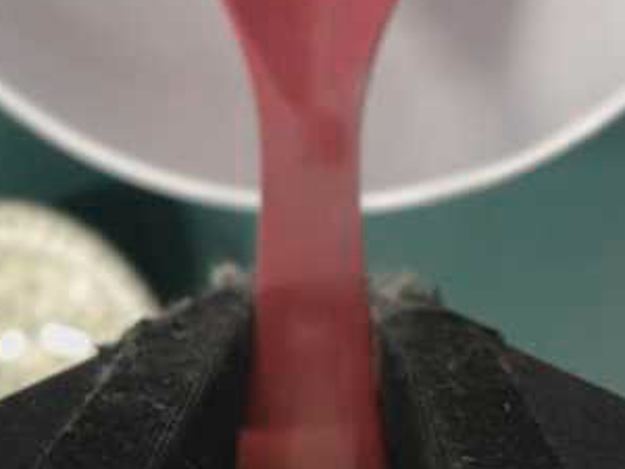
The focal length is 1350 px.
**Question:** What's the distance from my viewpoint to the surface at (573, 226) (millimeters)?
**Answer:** That's 277 millimeters.

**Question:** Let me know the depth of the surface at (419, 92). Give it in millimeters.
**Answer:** Looks like 226 millimeters.

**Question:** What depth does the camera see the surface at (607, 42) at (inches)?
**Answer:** 8.3 inches or so.

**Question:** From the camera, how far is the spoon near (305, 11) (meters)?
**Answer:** Estimated at 0.179 meters.

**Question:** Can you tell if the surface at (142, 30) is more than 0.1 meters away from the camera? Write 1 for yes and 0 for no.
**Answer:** 1

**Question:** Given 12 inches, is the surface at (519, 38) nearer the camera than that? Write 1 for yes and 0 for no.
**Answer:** 1

